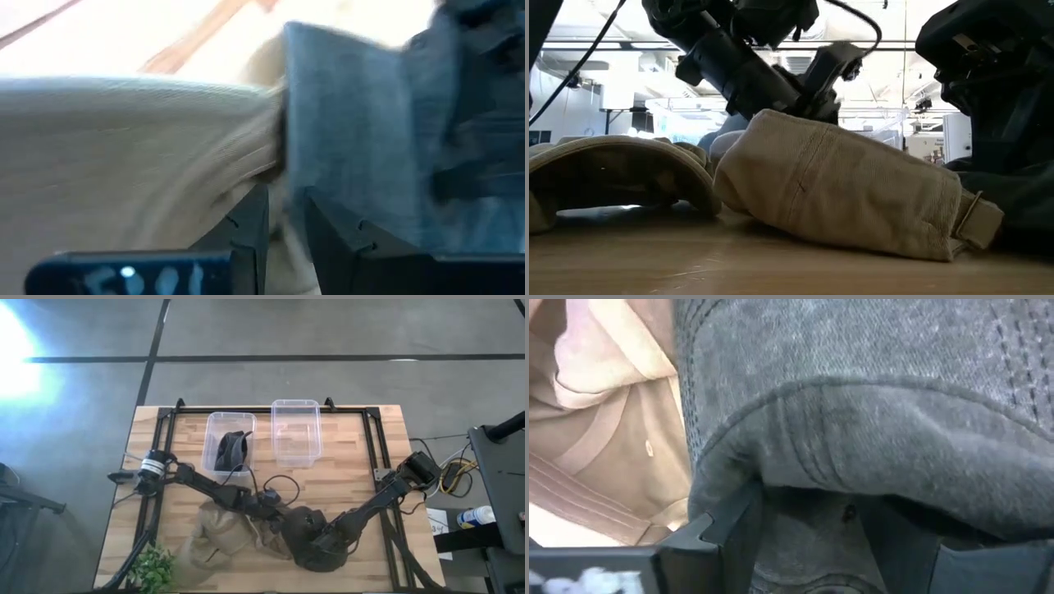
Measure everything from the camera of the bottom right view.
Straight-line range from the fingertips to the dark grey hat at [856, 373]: 2.2 in.
